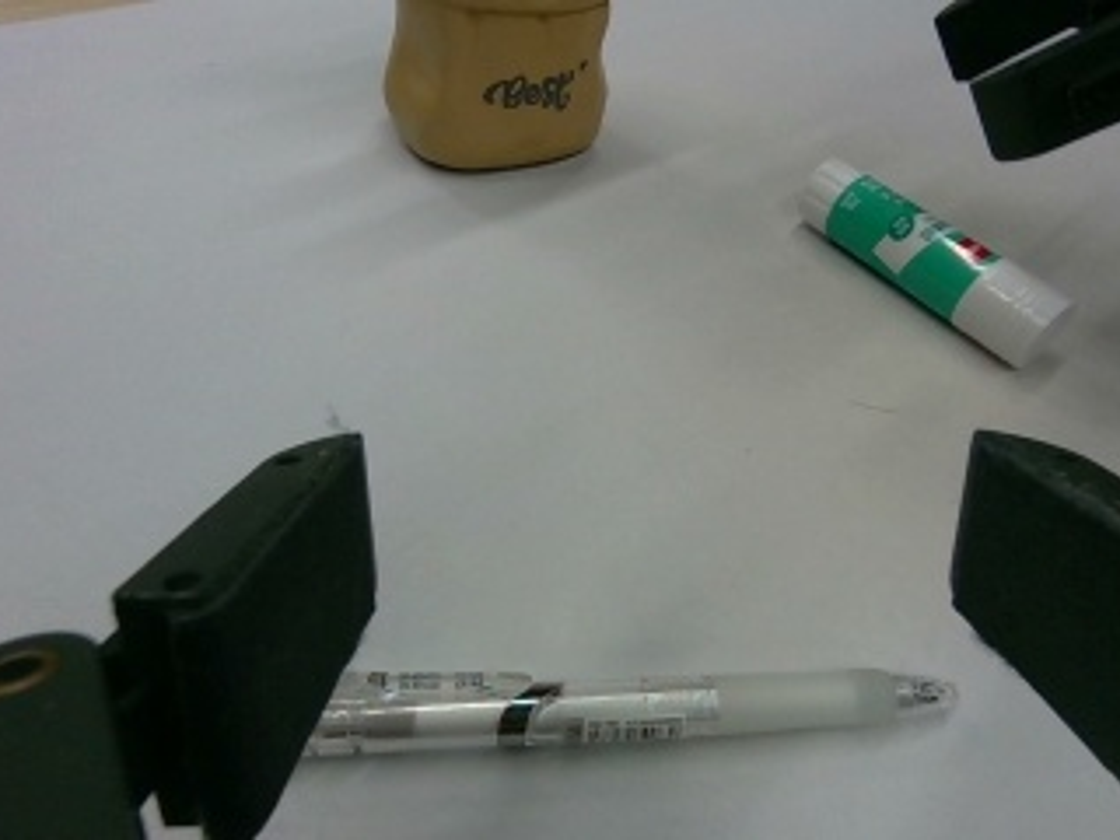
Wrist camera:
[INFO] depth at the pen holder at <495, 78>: 25.8 centimetres
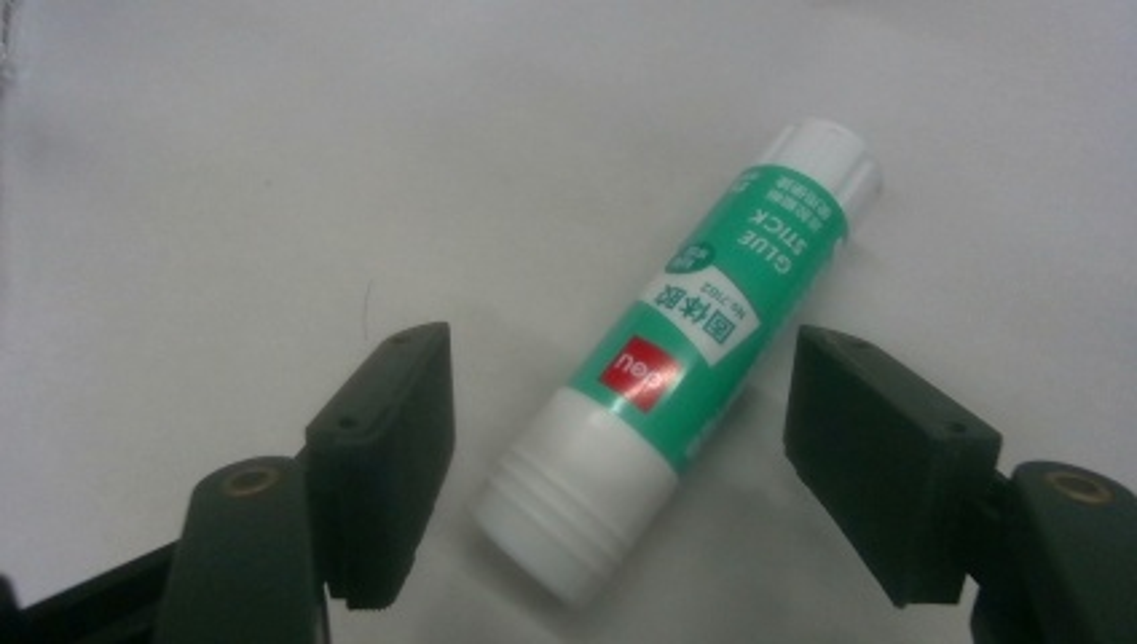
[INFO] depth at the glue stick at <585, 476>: 8.7 centimetres
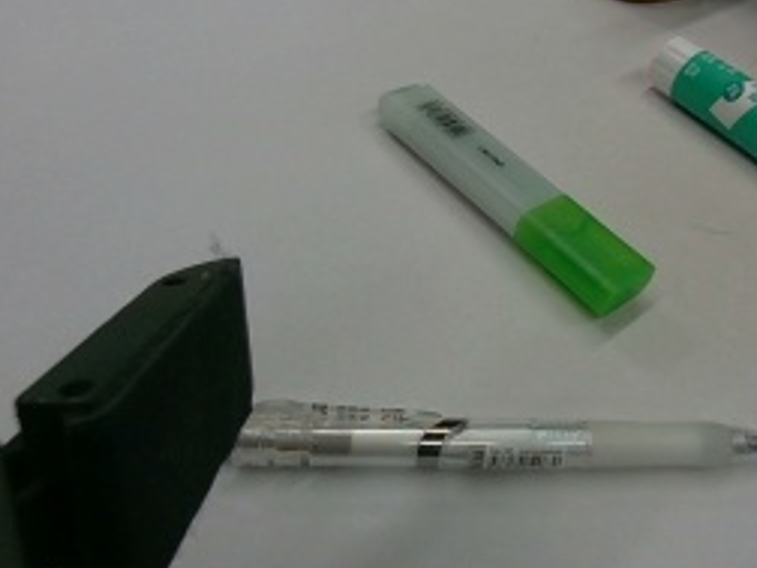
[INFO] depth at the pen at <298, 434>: 15.2 centimetres
